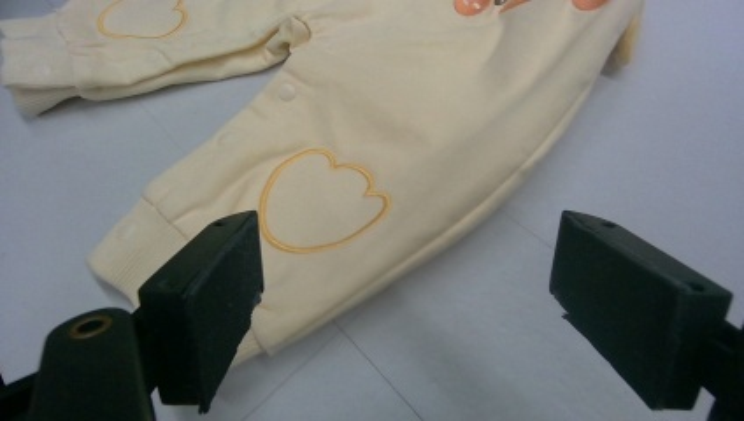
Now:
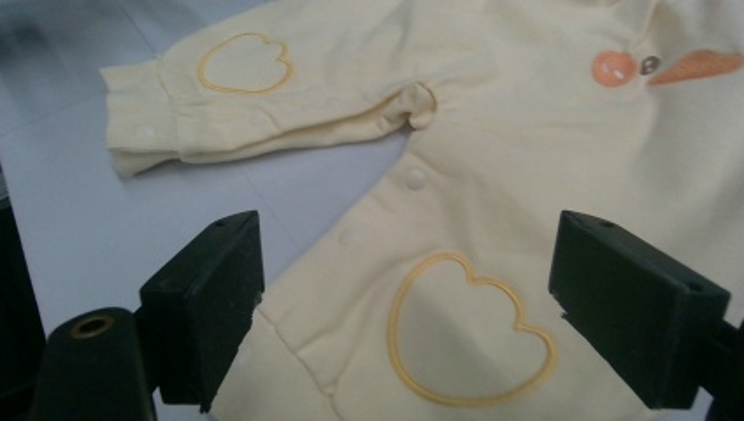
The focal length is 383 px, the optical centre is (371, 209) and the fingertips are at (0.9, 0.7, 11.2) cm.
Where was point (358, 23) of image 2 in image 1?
out of view
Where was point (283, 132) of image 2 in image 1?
[175, 66]
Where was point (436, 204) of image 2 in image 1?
[305, 110]
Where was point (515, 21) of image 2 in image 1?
out of view
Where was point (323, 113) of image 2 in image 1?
[212, 48]
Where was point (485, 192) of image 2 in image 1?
[348, 98]
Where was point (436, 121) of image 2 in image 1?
[308, 46]
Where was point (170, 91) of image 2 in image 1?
[67, 37]
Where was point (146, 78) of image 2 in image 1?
[45, 27]
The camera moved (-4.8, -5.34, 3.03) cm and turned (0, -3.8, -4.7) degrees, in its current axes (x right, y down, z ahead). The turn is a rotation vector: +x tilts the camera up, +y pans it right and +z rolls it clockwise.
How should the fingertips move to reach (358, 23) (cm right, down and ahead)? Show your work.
In image 1: out of view, so can't triangulate
Depth by eye ≈ 26.2 cm
Right of the camera = (x - centre x) * depth / focal length = (358 - 371) * 26.2 / 383 = -0.9 cm
Down from the camera = (y - centre y) * depth / focal length = (23 - 209) * 26.2 / 383 = -12.7 cm
From the fingertips = (right, down, depth) - fingertips = (-0.9, -12.7, 26.2) - (0.9, 0.7, 11.2) = (-1.8, -13.4, 15.0) cm
Would the fingertips close on that exact spot? no
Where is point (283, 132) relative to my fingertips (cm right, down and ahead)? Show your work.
In image 1: (175, 66)
Lens distortion: small
With the camera's turn undone = (175, 66) rotated by (0, 3.8, 4.7) degrees = (218, 56)
Shift in y = 56 - 132 = -76 px
Pixels from centre = 56 - 209 = -153 px
Depth = (focal length * move down - pixels from centre * move ahead) / shift = (383 * (-5.34) - (-153) * 3.03) / (-76) = (-2045.22 - (-463.59)) / (-76) = -1581.63 / (-76) = 20.8 cm
Right of the camera = (x - centre x) * depth / focal length = (283 - 371) * 20.8 / 383 = -4.8 cm
Down from the camera = (y - centre y) * depth / focal length = (132 - 209) * 20.8 / 383 = -4.2 cm
From the fingertips = (right, down, depth) - fingertips = (-4.8, -4.2, 20.8) - (0.9, 0.7, 11.2) = (-5.7, -4.9, 9.6) cm
Would the fingertips close on that exact spot? no
